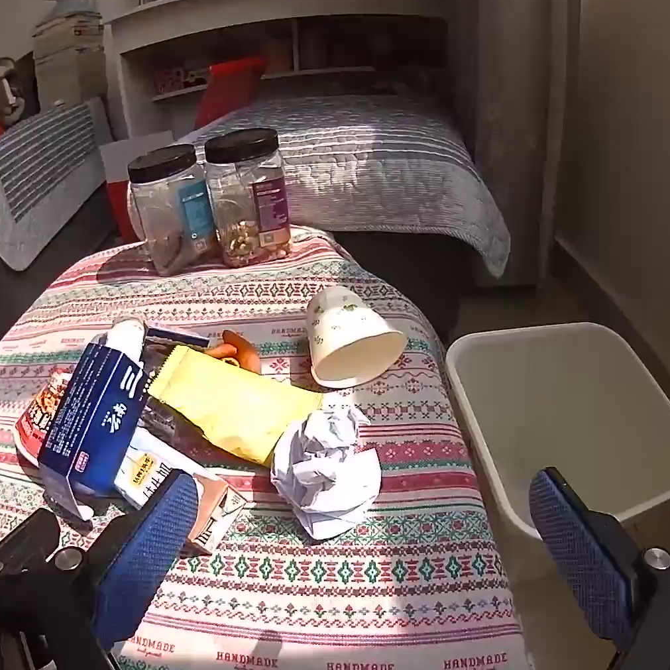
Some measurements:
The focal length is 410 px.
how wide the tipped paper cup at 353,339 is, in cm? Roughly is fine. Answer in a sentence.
The estimated width of the tipped paper cup at 353,339 is 9 cm.

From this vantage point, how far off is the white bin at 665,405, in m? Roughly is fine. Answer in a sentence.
The distance from the camera to the white bin at 665,405 is 0.33 m.

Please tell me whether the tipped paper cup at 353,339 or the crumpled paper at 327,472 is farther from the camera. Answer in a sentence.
Of the tipped paper cup at 353,339 and the crumpled paper at 327,472, the one with the larger depth is the tipped paper cup.

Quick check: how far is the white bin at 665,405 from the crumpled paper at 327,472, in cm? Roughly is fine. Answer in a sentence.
The actual distance between the white bin at 665,405 and the crumpled paper at 327,472 is close to 34 cm.

